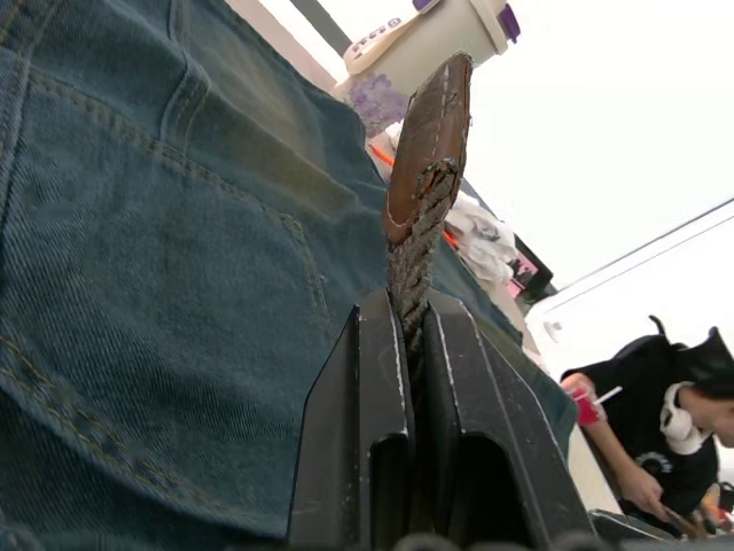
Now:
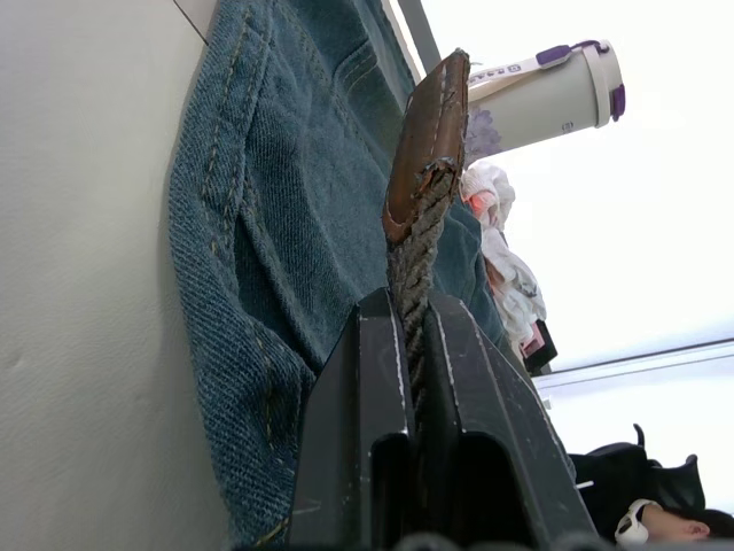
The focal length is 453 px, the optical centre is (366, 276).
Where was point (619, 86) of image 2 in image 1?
[505, 7]
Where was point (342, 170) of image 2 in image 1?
[182, 233]
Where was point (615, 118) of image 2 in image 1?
[513, 41]
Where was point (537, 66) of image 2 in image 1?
[416, 12]
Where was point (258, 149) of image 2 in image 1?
[18, 288]
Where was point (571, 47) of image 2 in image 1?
out of view
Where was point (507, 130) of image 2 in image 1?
[408, 87]
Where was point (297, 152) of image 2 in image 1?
[76, 264]
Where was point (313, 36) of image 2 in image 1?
[114, 94]
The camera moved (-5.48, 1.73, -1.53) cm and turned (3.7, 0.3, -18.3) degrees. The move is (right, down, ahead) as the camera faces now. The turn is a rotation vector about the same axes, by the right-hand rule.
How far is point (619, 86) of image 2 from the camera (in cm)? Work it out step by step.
Same point in image 1: (505, 7)
Lens distortion: small
With the camera's turn undone = (505, 7) rotated by (-3.7, -0.3, 18.3) degrees = (568, 99)
Shift in x = 568 - 619 = -51 px
Pixels from centre = 568 - 366 = 202 px
Depth = (focal length * move right - pixels from centre * move ahead) / shift = (453 * (-5.48) - 202 * (-1.53)) / (-51) = (-2482.44 - (-309.06)) / (-51) = -2173.38 / (-51) = 42.6 cm
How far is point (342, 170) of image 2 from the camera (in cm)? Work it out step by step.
Same point in image 1: (182, 233)
Lens distortion: small
With the camera's turn undone = (182, 233) rotated by (-3.7, -0.3, 18.3) degrees = (199, 206)
Shift in x = 199 - 342 = -143 px
Pixels from centre = 199 - 366 = -167 px
Depth = (focal length * move right - pixels from centre * move ahead) / shift = (453 * (-5.48) - (-167) * (-1.53)) / (-143) = (-2482.44 - 255.51) / (-143) = -2737.95 / (-143) = 19.1 cm
